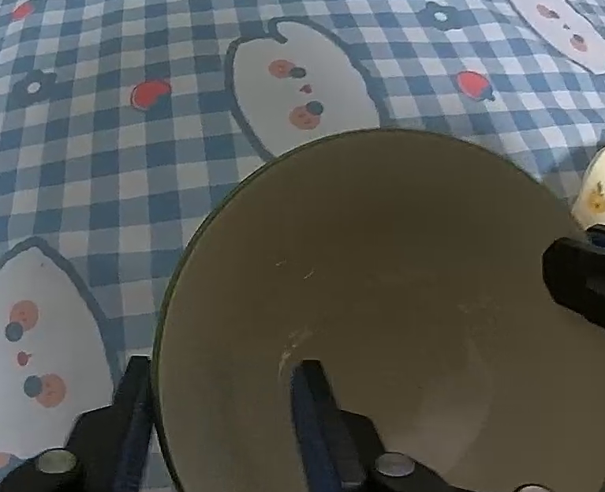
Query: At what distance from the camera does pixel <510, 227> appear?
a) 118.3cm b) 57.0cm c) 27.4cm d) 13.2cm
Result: d)
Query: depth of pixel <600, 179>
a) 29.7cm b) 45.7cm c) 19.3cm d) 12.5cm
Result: c)
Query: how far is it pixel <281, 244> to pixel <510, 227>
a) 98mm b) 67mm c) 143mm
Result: b)
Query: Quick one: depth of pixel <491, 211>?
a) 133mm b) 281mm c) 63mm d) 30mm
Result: a)
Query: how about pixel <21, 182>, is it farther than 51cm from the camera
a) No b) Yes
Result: a)
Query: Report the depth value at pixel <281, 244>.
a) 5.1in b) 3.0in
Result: a)
